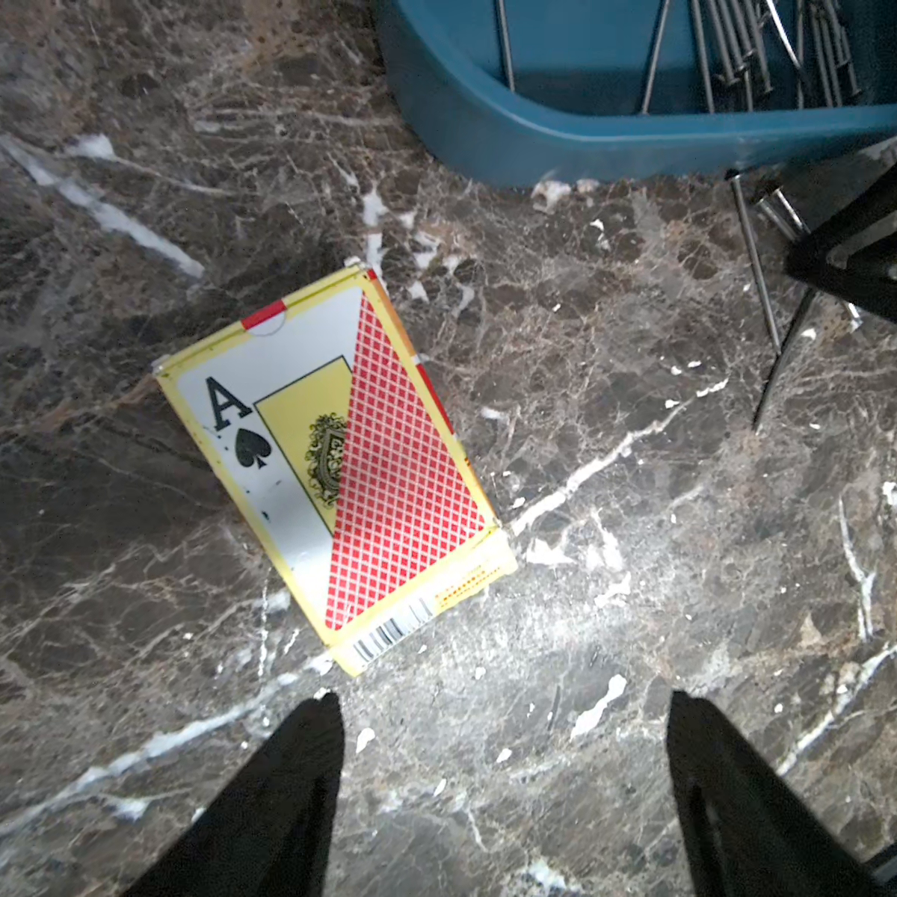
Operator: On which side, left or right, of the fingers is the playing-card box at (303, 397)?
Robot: left
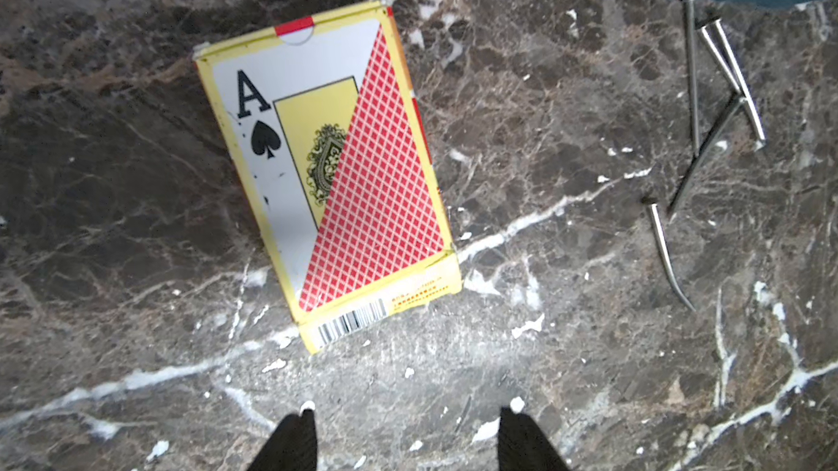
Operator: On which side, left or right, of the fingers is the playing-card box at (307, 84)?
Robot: left
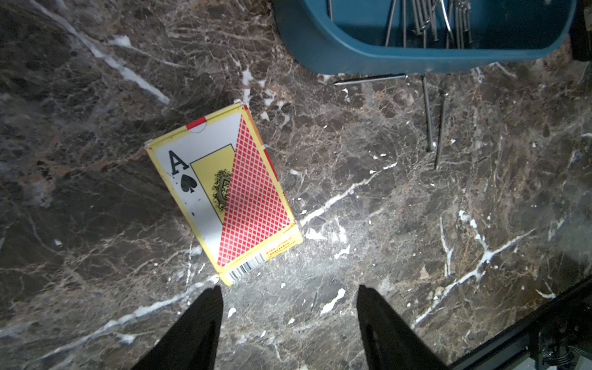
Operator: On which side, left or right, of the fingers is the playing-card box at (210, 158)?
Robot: left
